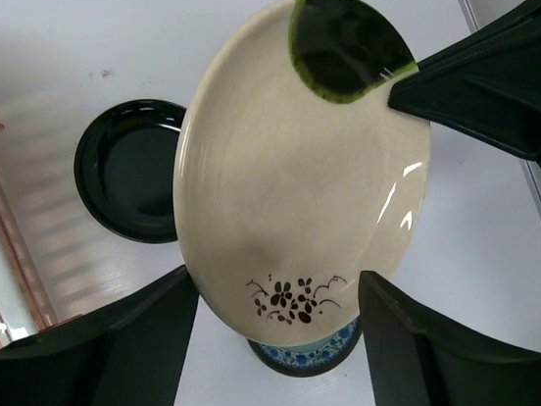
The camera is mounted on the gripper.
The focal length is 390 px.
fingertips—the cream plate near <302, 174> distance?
about 2.2 inches
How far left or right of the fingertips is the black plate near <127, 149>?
6.5 inches to the left
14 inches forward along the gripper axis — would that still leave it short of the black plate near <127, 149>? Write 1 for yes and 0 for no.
0
